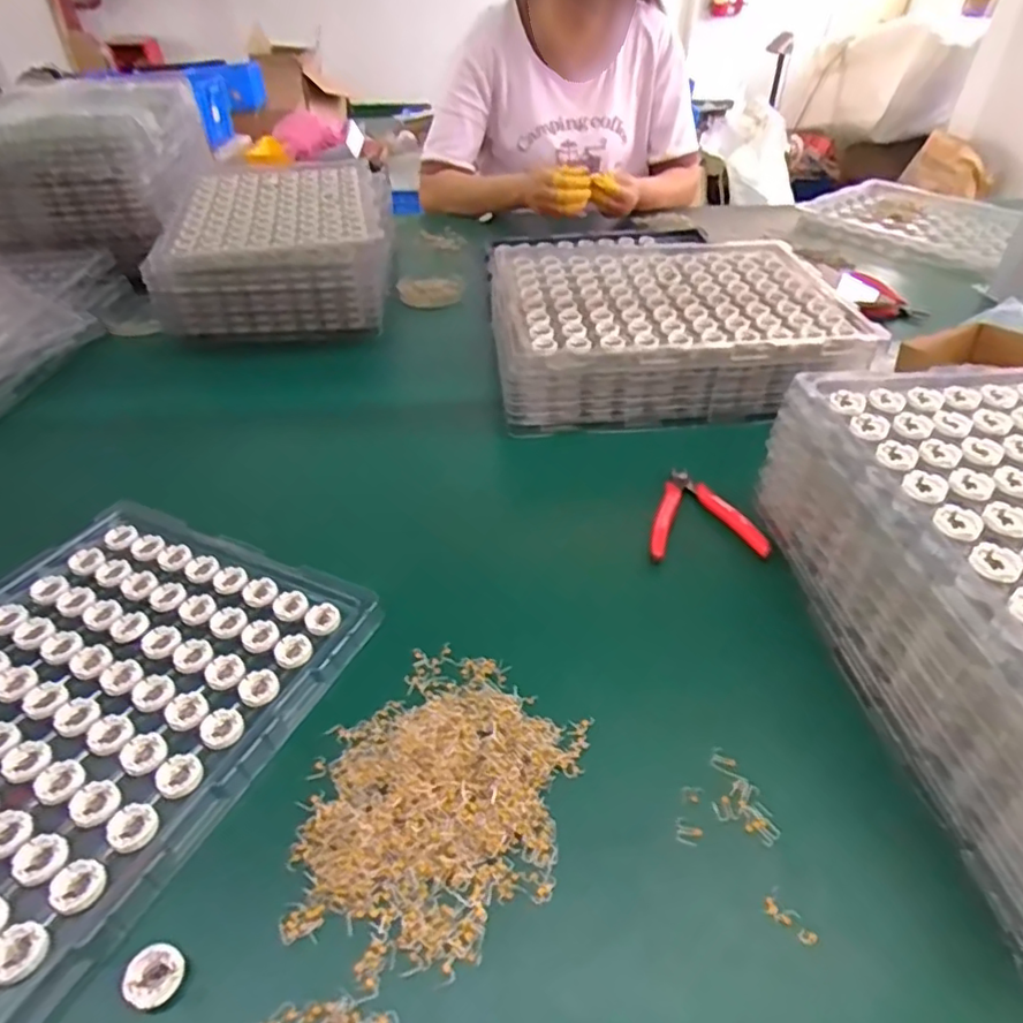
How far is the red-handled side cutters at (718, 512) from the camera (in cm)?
53.7
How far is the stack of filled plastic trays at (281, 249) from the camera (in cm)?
92.4
